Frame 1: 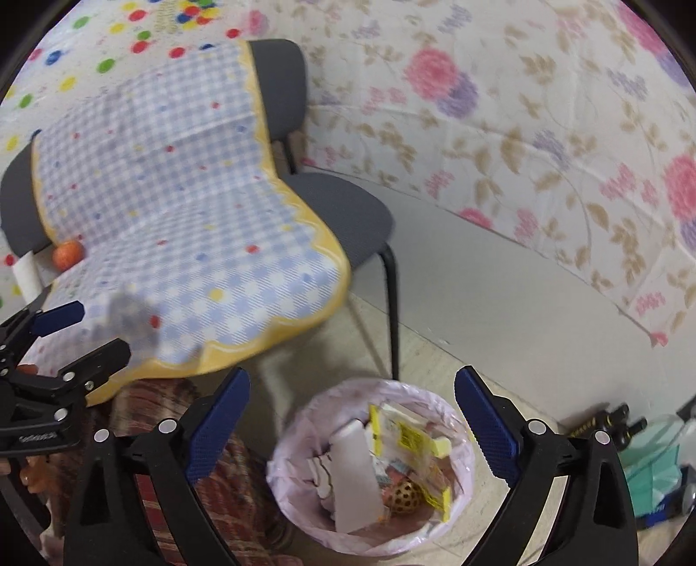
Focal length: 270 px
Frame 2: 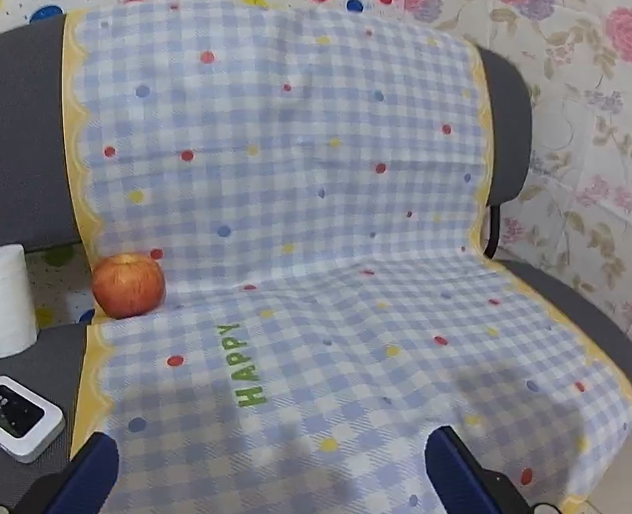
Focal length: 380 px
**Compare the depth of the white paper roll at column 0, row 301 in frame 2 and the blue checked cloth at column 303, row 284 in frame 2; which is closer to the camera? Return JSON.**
{"estimate": "white paper roll"}

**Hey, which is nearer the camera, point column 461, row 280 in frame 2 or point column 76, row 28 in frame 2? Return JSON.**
{"estimate": "point column 76, row 28 in frame 2"}

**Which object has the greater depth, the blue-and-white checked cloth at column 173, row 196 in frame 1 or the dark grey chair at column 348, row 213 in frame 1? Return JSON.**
{"estimate": "blue-and-white checked cloth"}

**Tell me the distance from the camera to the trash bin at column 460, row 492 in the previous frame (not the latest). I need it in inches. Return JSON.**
{"estimate_in": 10.4}

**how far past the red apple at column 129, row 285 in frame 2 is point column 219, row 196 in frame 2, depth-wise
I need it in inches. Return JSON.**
{"estimate_in": 2.2}

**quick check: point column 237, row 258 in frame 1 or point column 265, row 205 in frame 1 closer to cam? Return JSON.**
{"estimate": "point column 237, row 258 in frame 1"}

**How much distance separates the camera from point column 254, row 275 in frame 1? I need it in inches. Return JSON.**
{"estimate_in": 11.0}

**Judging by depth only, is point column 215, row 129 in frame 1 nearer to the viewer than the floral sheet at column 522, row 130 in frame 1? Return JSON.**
{"estimate": false}

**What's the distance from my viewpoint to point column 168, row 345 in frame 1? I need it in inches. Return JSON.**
{"estimate_in": 9.5}

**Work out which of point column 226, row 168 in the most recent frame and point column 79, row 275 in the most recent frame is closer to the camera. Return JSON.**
{"estimate": "point column 226, row 168 in the most recent frame"}

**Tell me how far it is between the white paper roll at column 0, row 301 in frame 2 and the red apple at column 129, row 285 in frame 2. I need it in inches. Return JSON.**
{"estimate_in": 5.6}

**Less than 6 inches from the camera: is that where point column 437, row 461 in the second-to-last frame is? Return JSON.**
{"estimate": false}

